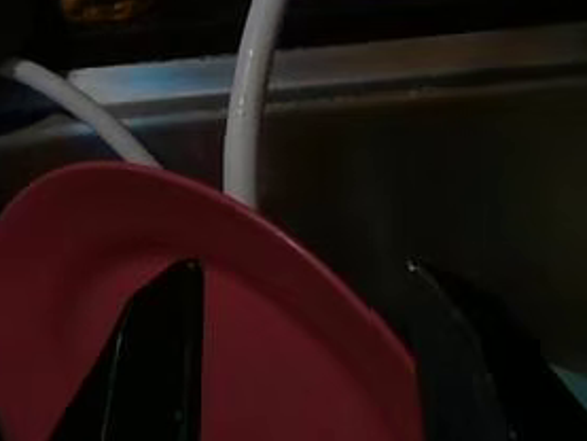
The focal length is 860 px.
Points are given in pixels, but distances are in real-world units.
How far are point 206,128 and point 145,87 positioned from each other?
1.30 inches

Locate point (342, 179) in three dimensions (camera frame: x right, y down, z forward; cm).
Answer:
(2.1, -1.9, 38.1)

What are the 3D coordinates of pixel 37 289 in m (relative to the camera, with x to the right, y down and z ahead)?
(-0.087, 0.023, 0.287)

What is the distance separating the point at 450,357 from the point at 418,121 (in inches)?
11.30

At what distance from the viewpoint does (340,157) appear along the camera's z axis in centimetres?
37.7

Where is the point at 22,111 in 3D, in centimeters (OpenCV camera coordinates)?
(-11.8, -4.7, 36.3)

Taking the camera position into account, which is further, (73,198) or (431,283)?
(73,198)

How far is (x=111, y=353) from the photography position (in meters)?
0.086

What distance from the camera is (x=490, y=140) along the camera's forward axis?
1.233ft

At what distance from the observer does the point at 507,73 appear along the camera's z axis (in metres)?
0.370

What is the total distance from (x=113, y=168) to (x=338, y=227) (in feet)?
0.562

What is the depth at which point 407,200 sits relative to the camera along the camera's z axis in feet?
1.270

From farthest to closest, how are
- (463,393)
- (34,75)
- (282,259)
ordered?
(34,75) → (282,259) → (463,393)

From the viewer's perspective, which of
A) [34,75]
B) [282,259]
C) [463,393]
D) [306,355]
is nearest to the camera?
[463,393]

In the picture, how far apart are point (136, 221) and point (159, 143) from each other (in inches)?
4.90

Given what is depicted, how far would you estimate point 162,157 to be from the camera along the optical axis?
1.213 ft

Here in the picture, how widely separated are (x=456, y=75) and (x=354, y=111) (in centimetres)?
4.6

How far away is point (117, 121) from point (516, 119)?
0.170 m

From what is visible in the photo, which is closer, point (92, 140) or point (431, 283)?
point (431, 283)

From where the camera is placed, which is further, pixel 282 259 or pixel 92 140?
pixel 92 140

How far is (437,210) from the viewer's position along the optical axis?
1.280ft

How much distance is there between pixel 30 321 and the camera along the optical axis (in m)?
0.296

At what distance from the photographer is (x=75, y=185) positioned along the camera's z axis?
0.248 metres
